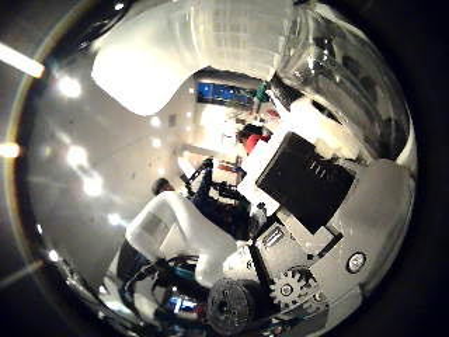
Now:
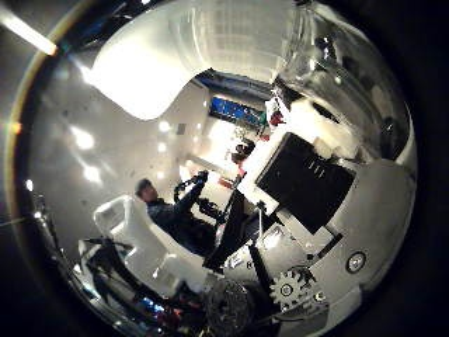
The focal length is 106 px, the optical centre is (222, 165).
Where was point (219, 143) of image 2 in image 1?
[212, 129]
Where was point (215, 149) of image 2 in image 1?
[209, 135]
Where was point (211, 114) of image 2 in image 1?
[199, 100]
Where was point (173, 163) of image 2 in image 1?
[170, 157]
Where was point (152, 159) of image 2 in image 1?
[149, 157]
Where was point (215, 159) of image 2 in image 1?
[211, 145]
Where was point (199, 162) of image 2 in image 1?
[196, 150]
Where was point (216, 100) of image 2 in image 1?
[203, 85]
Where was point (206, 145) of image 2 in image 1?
[200, 132]
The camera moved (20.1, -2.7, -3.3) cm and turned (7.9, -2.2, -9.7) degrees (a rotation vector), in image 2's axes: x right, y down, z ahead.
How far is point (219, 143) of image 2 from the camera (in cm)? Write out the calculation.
Same point in image 1: (212, 129)
Lens distortion: small
With the camera's turn undone = (212, 129) rotated by (-7.9, 2.2, 9.7) degrees = (221, 144)
Parallax in x = 221 - 219 = 2 px, too small to triangulate
Depth ≈ 655.5 cm
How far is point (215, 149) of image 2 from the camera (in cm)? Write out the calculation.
Same point in image 1: (209, 135)
Lens distortion: small
With the camera's turn undone = (209, 135) rotated by (-7.9, 2.2, 9.7) degrees = (217, 149)
Parallax in x = 217 - 215 = 2 px, too small to triangulate
Depth ≈ 656.0 cm
